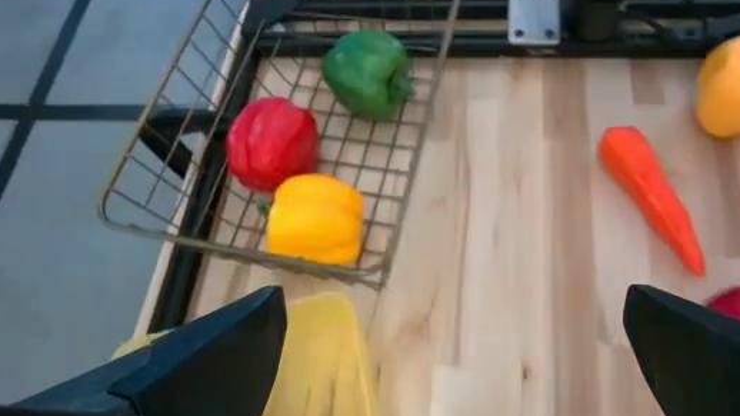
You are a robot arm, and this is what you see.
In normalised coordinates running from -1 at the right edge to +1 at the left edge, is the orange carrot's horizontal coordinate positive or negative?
Negative

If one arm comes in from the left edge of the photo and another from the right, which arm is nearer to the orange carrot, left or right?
Right

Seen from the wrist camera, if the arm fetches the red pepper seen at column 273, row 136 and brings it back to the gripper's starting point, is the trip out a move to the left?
Yes

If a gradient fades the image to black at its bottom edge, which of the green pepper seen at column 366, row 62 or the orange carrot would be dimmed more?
The orange carrot

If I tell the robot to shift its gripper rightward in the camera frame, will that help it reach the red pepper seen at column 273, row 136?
No

